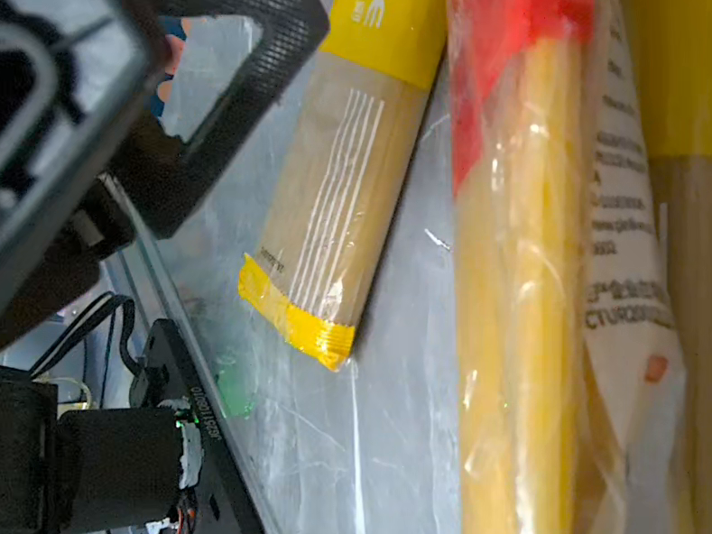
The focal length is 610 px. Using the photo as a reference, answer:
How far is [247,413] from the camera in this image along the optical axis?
382 millimetres

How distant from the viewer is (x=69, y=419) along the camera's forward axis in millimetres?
388

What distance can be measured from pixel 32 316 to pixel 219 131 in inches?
2.17

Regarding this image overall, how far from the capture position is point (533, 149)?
8.8 cm

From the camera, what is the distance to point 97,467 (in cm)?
37.9

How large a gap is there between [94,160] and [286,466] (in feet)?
0.861

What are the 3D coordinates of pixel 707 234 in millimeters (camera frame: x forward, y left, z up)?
(124, -81, 7)

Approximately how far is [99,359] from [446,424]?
1.407 feet

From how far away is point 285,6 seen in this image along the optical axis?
0.493ft

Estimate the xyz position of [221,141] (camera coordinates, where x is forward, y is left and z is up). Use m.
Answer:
(0.169, 0.030, 0.030)

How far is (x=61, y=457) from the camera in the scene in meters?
0.373

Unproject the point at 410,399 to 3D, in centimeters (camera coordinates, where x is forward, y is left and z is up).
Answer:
(26.1, -2.5, -5.3)

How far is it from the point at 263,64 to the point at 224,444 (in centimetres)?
28.2

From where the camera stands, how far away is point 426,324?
258mm

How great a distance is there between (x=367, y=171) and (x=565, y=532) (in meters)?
0.212

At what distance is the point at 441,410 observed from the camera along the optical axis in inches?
9.61

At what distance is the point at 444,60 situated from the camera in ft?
0.878
